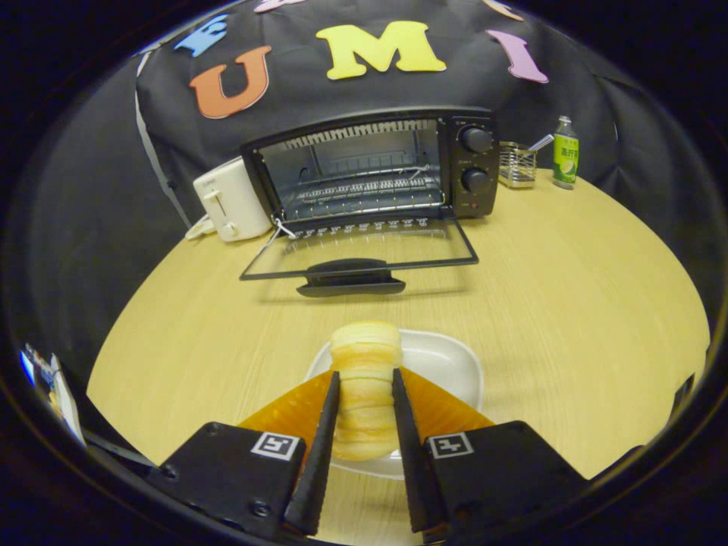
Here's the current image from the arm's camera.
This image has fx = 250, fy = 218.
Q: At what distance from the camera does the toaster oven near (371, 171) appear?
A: about 44.6 centimeters
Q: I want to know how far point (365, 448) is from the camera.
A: about 9.7 centimeters
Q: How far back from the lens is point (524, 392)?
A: about 13.8 centimeters
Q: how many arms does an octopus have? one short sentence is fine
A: an octopus has eight arms.
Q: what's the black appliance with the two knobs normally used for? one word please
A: cooking
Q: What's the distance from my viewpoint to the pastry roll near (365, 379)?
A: about 12.7 centimeters
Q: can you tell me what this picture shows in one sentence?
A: a gripper holds a pale yellow bread-like roll over a white dish on a wooden table, with an open toaster oven, a white appliance and a green-labelled bottle behind it and colorful letters on a black backdrop.
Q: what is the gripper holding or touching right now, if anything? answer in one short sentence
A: it's holding a pale yellow, bread-like roll.
